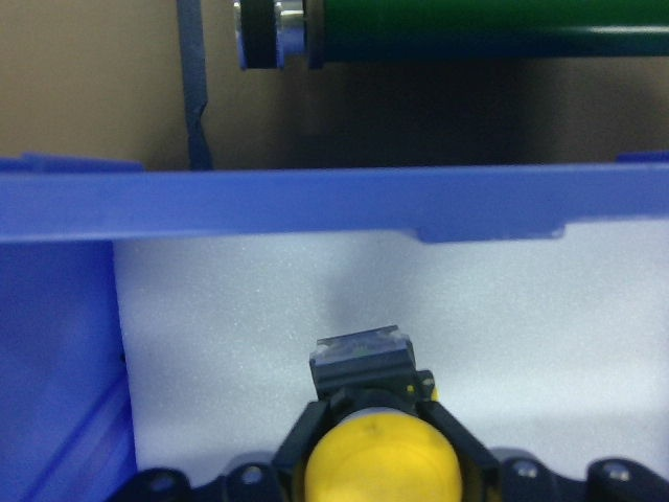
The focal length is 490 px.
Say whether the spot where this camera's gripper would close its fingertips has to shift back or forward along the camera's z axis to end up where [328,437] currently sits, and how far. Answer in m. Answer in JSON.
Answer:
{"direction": "back", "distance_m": 0.037}

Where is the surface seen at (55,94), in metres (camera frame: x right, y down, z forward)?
(-0.121, -0.067, 0.208)

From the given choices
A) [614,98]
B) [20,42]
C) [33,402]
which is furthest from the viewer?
[614,98]

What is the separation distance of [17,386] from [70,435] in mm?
39

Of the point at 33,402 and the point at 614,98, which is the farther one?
the point at 614,98

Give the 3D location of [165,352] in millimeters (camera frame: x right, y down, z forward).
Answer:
(-71, 42, 203)

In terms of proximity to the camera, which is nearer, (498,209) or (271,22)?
(498,209)

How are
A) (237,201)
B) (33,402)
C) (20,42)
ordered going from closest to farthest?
(237,201), (33,402), (20,42)

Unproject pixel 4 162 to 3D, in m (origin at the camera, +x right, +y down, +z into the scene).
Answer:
(-0.070, -0.019, 0.102)

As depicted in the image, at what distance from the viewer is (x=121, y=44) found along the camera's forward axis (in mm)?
208

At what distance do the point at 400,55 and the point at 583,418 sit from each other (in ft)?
0.611

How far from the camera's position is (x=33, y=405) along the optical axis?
13.9cm

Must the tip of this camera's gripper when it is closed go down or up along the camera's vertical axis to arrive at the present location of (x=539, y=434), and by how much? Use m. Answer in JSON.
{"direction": "down", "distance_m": 0.029}

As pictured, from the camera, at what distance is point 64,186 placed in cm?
8.4

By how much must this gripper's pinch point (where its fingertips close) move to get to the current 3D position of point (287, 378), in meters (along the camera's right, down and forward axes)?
(-0.033, -0.002, 0.051)

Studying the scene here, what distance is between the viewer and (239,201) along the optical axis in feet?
0.289

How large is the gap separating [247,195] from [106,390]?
14.0 centimetres

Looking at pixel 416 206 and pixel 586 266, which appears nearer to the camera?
pixel 416 206

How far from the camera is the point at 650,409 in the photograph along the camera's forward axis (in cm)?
23.3

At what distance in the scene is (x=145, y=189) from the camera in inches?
3.38

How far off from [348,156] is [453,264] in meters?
0.069

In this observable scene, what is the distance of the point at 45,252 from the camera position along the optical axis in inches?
5.72

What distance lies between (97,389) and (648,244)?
240 mm

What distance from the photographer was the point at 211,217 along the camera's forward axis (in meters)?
0.088

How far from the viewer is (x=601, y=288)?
0.724 ft

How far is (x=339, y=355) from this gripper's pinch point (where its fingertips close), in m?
0.025

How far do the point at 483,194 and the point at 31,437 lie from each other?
0.454 feet
